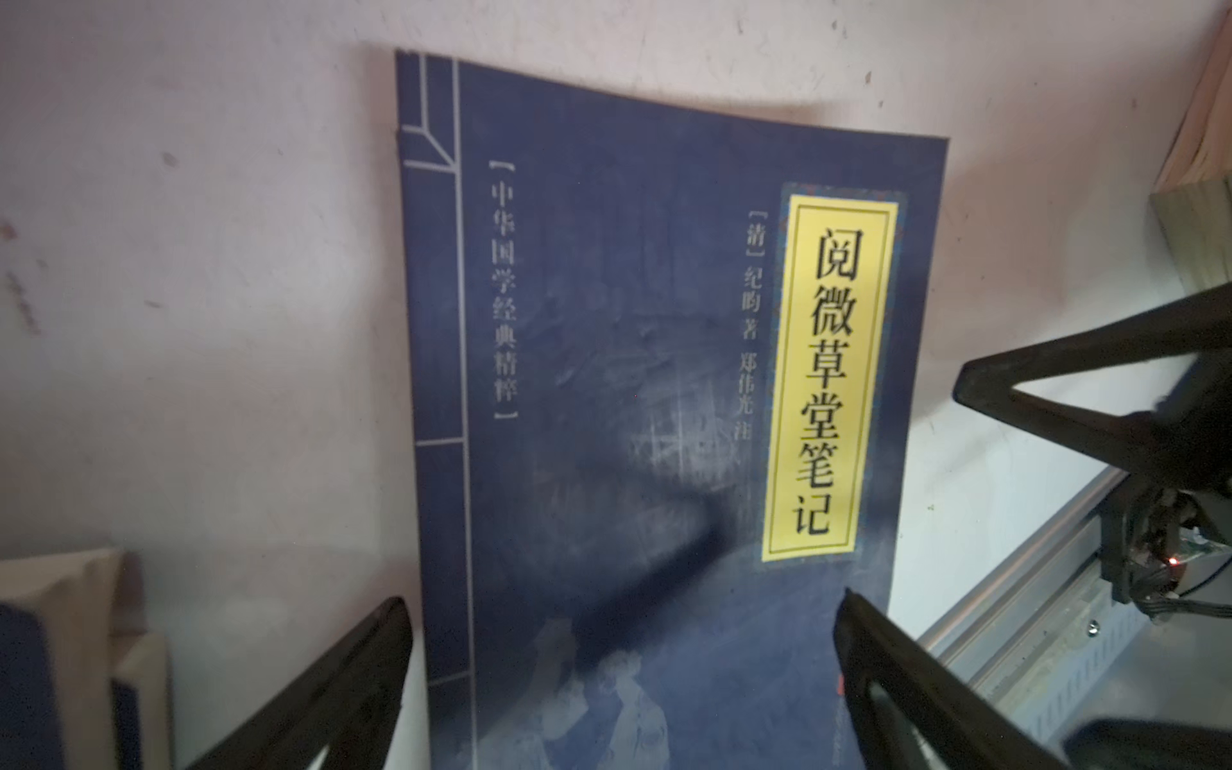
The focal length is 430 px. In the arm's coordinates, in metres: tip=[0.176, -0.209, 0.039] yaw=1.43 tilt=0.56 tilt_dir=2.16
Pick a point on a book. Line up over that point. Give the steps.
Book: at (669, 268)
Where the gripper would land: (591, 582)
Offset right in the image ≈ 0.017 m
Offset up in the image ≈ 0.074 m
Image right, in the arm's axes = (cos(yaw), sin(yaw)) = (cos(1.43), sin(1.43)) = (0.140, 0.990)
Image up, in the arm's axes = (-sin(yaw), cos(yaw)) = (-0.990, 0.140)
Move = offset right * image right + offset up * image up = 0.017 * (0.140, 0.990) + 0.074 * (-0.990, 0.140) = (-0.071, 0.027) m
Target = tip + move = (0.176, -0.209) + (-0.071, 0.027) = (0.105, -0.182) m
Distance to move = sqrt((-0.071)^2 + 0.027^2) = 0.076 m
Already lined up (within 0.02 m)? 0.076 >= 0.02, so no
